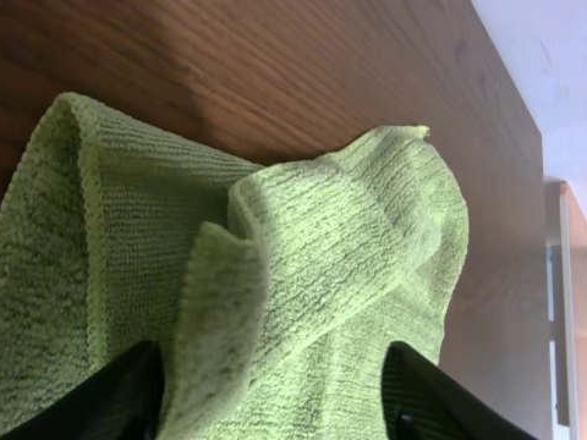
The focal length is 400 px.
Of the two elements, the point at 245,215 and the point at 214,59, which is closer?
the point at 245,215

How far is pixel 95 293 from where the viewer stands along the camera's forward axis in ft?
0.344

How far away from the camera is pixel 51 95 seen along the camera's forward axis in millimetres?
109

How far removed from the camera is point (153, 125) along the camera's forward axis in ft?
0.442

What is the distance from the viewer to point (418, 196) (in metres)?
0.243

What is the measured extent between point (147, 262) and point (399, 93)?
0.243 m

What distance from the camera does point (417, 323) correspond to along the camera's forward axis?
286mm

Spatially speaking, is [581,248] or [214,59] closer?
[214,59]

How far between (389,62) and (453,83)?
142 mm

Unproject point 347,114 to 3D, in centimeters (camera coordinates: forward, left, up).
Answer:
(23.7, -3.2, 6.3)

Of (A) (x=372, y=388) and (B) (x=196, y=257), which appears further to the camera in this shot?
(A) (x=372, y=388)

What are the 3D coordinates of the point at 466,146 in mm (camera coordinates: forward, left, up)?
(422, -179, 77)

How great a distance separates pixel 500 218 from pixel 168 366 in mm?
514

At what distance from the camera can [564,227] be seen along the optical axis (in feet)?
3.385

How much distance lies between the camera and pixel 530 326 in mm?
647

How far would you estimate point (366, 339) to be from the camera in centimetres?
23.7

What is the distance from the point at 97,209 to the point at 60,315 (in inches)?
1.19
